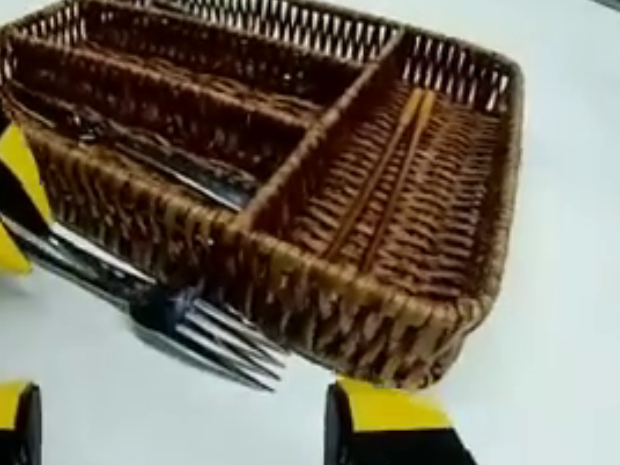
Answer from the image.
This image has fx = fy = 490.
1. From where this photo was taken, how far away is the surface at (12,79) (inches)? A rough figure will do. Answer in JSON.
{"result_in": 12}
2. What's the distance to the surface at (126,392) from the camera position (inches)? A rough figure will do. Answer in JSON.
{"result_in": 7}
3. Which is at less depth: the surface at (396,165) or the surface at (200,227)? Answer in JSON.
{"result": "surface at (200,227)"}
